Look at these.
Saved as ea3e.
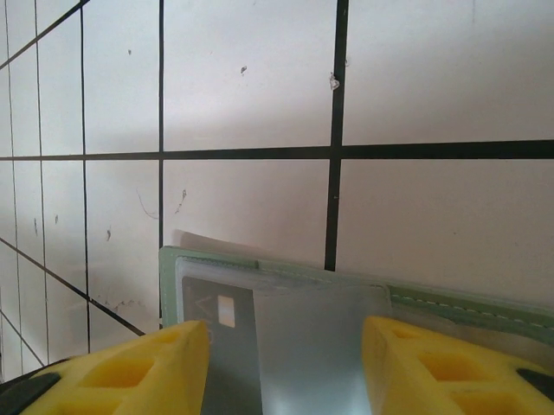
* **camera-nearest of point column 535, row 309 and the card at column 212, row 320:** Point column 535, row 309.
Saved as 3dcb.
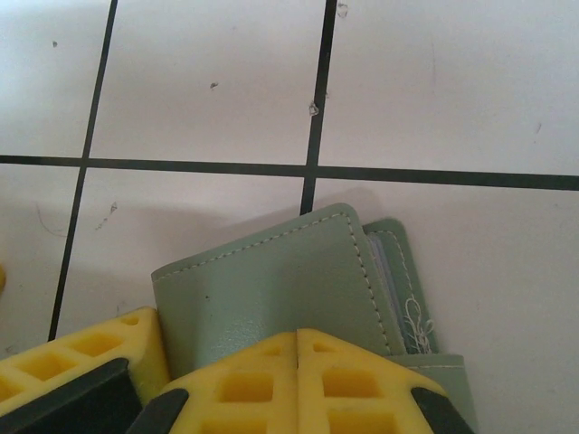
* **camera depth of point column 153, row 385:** 8 centimetres.
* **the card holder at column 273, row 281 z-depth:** 10 centimetres.
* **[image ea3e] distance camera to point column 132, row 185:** 19 centimetres.
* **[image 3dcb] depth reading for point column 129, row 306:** 13 centimetres.
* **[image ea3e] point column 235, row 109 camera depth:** 13 centimetres.
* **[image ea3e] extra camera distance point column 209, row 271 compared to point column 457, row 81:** 5 centimetres.
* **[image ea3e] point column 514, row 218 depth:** 7 centimetres.
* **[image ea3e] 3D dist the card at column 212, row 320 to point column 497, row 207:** 10 centimetres.
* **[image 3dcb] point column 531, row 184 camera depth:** 9 centimetres.
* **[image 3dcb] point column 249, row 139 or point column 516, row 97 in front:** Point column 516, row 97.
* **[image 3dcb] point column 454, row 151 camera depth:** 10 centimetres.
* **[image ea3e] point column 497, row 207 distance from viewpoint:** 8 centimetres.
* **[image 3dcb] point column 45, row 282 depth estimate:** 15 centimetres.
